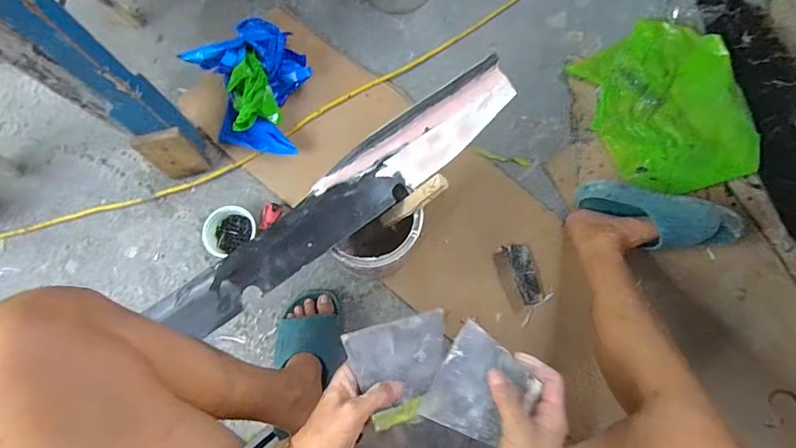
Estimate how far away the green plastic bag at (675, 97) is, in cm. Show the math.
Opposite edges: (640, 20), (717, 186)
Real span ≈ 37.4 cm
Span in the image = √((717 − 640)² + (186 − 20)²) = 183 px
Focal length ≈ 430 px
Distance from the camera = focal length × real span / span in the image = 430 × 37.4 / 183 = 87.9 cm
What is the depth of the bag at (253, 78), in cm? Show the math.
Opposite edges: (236, 26), (297, 153)
Real span ≈ 28.1 cm
Span in the image = √((297 − 236)² + (153 − 26)²) = 141 px
Distance from the camera = focal length × real span / span in the image = 430 × 28.1 / 141 = 85.7 cm
